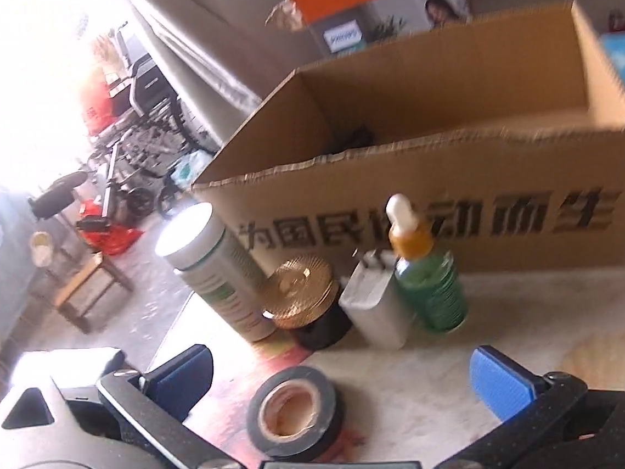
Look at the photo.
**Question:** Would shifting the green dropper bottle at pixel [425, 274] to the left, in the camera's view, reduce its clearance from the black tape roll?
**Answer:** Yes

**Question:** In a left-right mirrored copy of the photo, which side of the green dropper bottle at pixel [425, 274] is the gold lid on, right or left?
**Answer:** Right

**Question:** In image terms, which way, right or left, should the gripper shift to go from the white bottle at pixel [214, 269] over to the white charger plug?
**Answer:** Right

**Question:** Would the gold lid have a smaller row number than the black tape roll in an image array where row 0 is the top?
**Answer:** Yes

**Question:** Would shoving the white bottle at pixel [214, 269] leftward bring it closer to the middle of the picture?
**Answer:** No

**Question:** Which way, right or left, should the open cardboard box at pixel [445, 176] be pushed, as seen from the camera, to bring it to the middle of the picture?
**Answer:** Left

